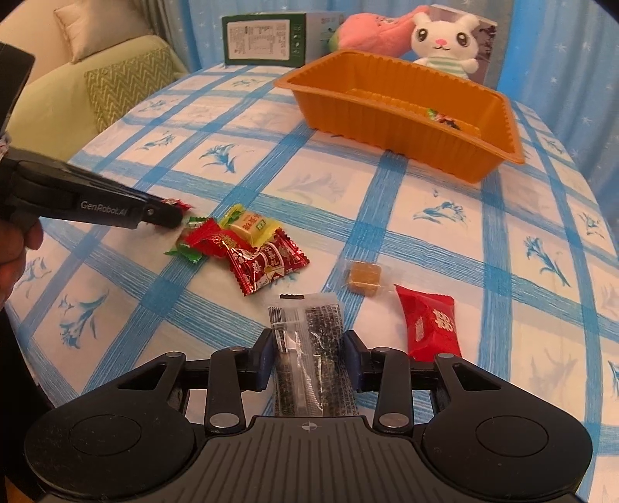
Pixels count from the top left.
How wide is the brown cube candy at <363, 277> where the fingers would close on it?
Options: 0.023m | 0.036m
0.023m
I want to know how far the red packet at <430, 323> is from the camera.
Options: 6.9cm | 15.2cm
15.2cm
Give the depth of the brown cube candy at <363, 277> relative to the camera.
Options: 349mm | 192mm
192mm
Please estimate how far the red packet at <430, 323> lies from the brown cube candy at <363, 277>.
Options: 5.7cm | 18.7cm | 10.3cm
5.7cm
